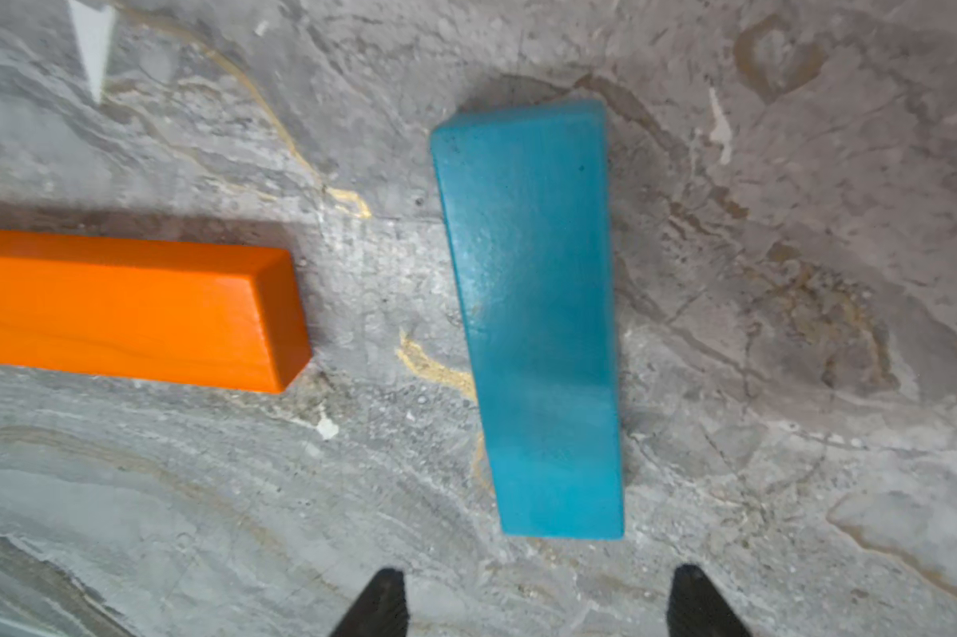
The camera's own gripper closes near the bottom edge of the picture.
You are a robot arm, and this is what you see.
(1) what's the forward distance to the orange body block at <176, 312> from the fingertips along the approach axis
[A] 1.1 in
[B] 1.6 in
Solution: [B] 1.6 in
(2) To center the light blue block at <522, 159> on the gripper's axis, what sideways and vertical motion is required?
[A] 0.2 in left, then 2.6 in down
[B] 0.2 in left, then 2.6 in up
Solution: [B] 0.2 in left, then 2.6 in up
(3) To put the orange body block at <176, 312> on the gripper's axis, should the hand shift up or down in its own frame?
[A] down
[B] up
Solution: [B] up
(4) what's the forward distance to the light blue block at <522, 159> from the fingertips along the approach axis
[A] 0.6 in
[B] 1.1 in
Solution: [B] 1.1 in
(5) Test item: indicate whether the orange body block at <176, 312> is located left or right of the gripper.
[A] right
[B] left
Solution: [B] left
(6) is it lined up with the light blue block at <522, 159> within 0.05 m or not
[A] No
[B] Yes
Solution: [A] No
